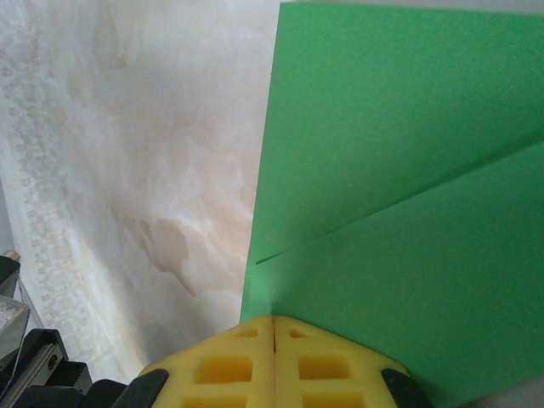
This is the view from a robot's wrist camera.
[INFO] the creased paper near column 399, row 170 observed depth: 6.1 cm
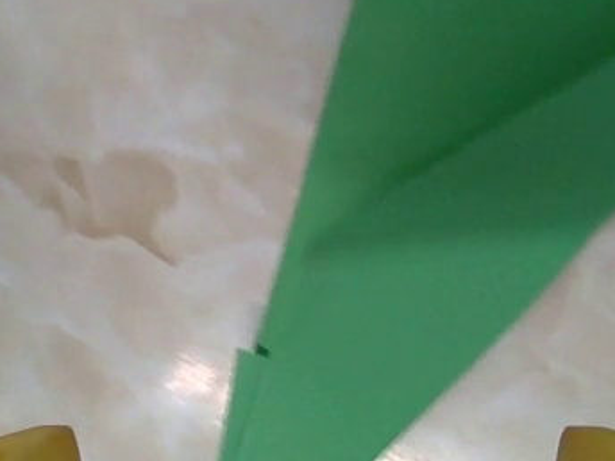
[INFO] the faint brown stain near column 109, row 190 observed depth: 19.0 cm
